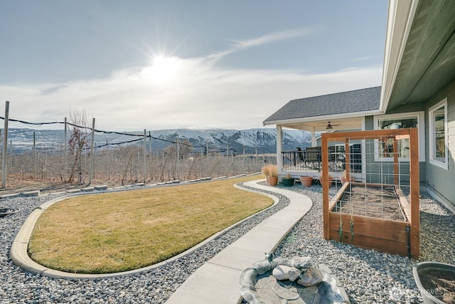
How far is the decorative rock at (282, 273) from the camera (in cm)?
221.5
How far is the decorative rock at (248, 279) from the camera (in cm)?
222.7
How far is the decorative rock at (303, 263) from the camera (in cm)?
219.5
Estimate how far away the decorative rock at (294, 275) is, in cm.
215.6
